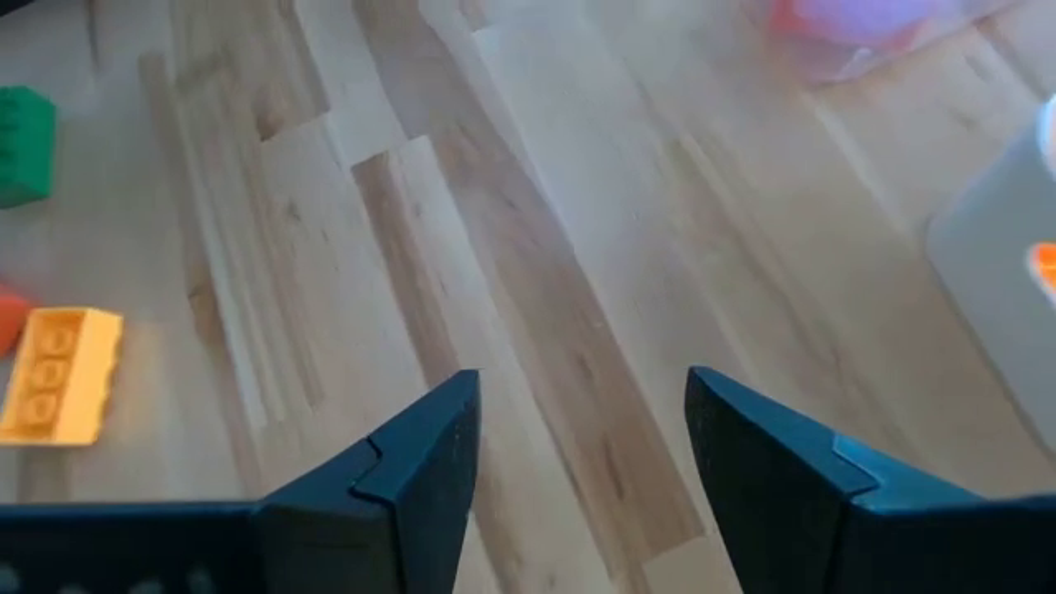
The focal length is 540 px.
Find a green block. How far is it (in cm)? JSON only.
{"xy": [27, 109], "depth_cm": 31.1}
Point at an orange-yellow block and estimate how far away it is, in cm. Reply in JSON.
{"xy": [68, 352], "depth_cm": 25.7}
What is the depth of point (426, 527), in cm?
7.1
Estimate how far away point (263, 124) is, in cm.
30.6
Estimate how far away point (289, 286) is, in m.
0.274
